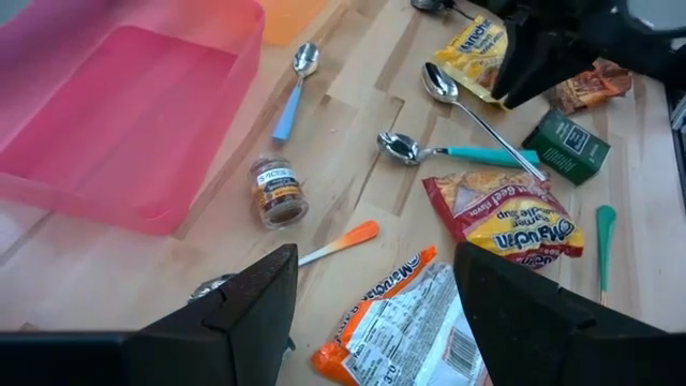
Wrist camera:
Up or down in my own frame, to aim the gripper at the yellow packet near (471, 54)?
Up
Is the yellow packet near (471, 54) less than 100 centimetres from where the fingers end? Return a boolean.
True
